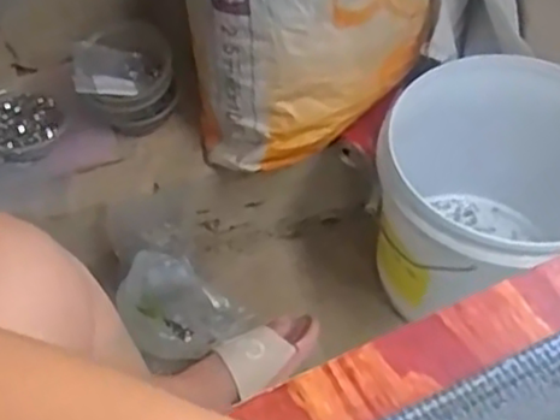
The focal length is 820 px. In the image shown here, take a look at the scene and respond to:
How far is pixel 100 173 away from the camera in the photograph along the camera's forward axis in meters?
1.05

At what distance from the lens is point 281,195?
45.25 inches

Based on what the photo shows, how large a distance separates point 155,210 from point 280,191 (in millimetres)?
181

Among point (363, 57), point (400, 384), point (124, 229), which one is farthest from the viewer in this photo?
point (124, 229)

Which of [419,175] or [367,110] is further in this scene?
[419,175]

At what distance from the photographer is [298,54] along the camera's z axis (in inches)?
36.97

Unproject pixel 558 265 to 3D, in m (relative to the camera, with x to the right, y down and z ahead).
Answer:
(0.127, 0.025, 0.402)

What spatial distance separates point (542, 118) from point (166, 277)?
521 millimetres

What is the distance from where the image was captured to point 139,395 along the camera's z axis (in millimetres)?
267

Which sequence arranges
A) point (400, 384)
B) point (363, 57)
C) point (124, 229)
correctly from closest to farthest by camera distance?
point (400, 384) < point (363, 57) < point (124, 229)

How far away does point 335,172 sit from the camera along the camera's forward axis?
1.15 m

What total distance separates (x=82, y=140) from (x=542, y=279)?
0.77m

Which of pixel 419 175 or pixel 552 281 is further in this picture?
pixel 419 175

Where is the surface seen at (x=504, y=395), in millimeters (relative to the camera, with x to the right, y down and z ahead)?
(91, 76, 357)

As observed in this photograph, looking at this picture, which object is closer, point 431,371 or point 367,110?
point 431,371

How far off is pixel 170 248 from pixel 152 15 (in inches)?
14.12

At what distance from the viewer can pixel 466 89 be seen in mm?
1041

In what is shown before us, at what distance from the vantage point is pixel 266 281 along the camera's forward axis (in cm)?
114.3

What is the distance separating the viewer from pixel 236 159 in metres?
1.01

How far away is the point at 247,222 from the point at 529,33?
0.45m

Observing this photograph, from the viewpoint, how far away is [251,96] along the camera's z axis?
967mm

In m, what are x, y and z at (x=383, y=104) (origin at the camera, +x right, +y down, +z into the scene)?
(0.124, -0.130, 1.022)

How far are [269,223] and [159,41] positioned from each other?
0.31m
